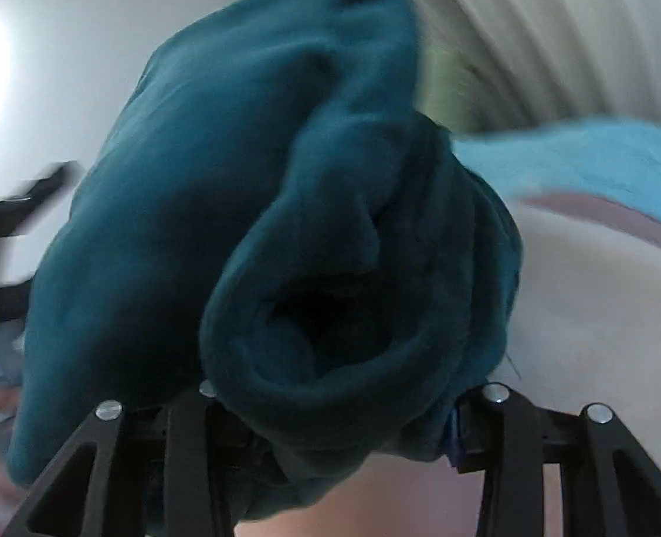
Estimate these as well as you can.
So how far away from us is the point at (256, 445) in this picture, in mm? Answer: about 73mm
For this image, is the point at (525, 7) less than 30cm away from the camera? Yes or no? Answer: no
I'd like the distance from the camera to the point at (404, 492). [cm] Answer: about 15.5cm
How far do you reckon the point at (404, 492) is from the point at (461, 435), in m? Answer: about 0.116m
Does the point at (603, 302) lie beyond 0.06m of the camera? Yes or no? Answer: yes
